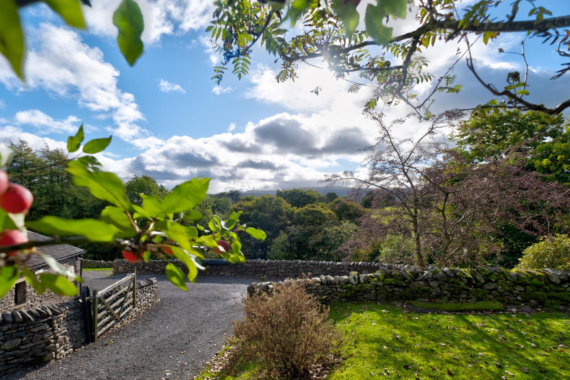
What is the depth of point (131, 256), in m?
0.650
